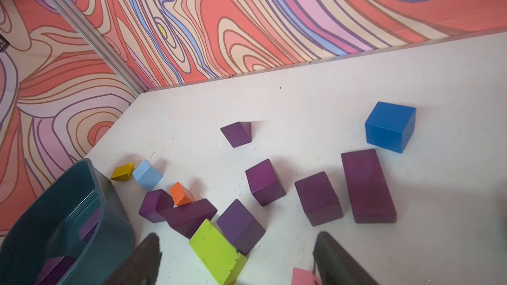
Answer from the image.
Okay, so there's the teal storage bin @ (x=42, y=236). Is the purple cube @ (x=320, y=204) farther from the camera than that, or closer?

closer

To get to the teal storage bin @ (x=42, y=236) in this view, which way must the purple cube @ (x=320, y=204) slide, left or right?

left

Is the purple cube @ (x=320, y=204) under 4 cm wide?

yep

